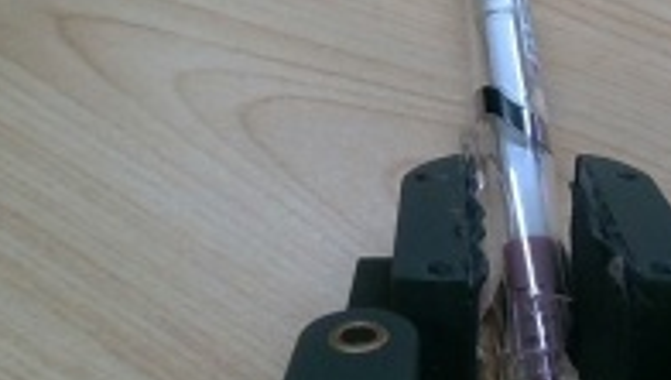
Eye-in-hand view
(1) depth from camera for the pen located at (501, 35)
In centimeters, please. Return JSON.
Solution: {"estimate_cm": 12}
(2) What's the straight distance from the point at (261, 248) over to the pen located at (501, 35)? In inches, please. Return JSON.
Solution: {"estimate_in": 2}
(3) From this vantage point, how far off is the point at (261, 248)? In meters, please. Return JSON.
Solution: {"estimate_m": 0.12}
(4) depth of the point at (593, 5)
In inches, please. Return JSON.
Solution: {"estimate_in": 5}
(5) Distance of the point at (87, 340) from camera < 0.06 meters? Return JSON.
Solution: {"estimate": false}
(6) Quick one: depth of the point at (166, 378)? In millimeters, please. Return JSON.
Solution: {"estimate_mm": 113}
